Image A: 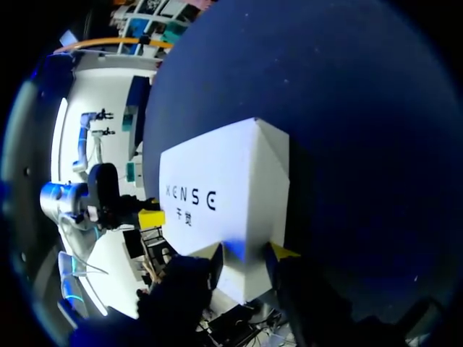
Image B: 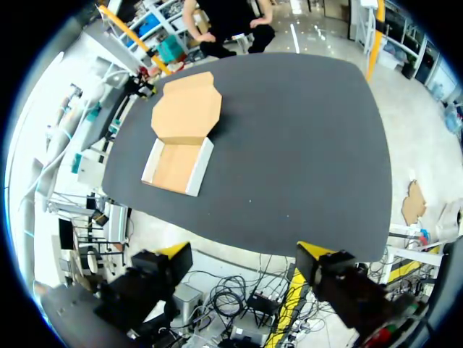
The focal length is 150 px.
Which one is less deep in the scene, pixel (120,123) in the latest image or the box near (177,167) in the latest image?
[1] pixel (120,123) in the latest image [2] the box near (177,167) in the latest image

[2] the box near (177,167) in the latest image

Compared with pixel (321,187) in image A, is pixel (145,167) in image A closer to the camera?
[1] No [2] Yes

[1] No

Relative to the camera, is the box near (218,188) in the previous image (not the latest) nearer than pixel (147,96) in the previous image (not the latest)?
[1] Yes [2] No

[1] Yes

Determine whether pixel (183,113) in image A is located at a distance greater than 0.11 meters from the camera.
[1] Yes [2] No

[1] Yes

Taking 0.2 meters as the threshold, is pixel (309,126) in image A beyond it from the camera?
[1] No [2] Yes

[1] No

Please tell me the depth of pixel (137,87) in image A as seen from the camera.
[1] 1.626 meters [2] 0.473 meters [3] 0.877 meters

[3] 0.877 meters

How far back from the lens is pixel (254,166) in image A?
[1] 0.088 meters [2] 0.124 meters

[1] 0.088 meters

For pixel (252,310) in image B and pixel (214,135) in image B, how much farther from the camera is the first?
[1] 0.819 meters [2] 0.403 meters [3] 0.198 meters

[2] 0.403 meters

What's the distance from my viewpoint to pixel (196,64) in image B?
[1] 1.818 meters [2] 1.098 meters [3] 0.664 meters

[1] 1.818 meters

